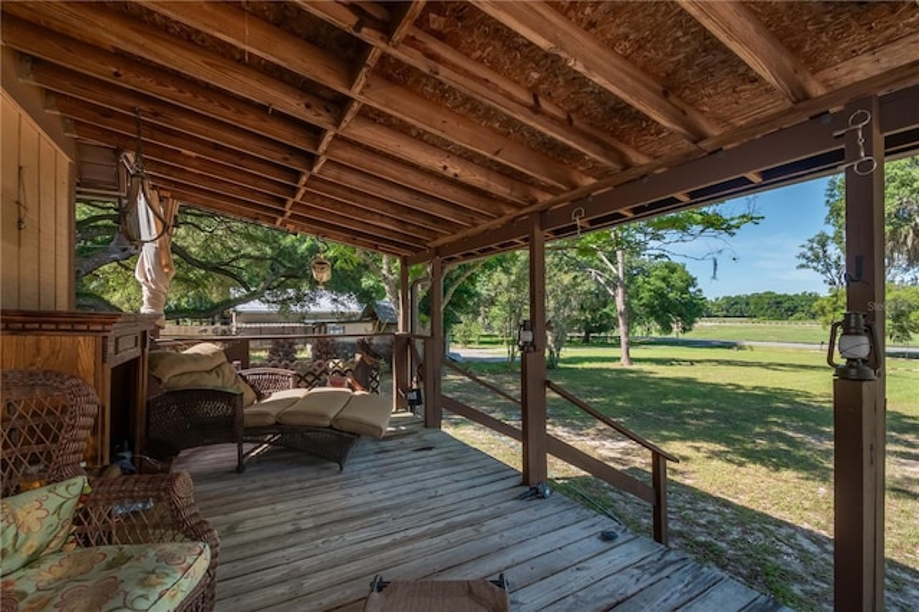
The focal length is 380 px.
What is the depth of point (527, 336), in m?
3.311
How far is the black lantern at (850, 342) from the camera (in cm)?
148.8
